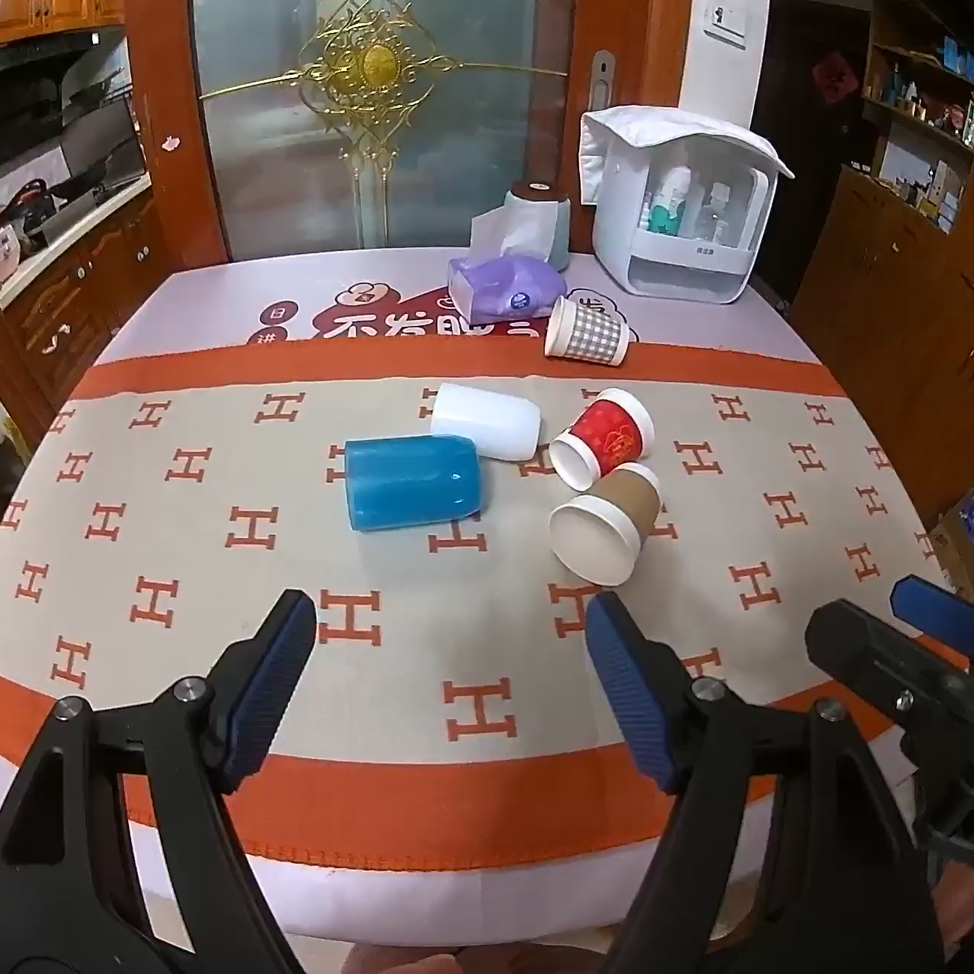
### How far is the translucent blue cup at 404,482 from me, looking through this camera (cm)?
35.5 centimeters

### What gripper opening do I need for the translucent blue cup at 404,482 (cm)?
7.1 centimeters

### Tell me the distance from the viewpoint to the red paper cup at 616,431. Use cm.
38.6 centimeters

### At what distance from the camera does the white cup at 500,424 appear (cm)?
39.7 centimeters

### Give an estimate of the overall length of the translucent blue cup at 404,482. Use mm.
107 millimeters

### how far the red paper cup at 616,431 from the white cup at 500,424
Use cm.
10.3 centimeters

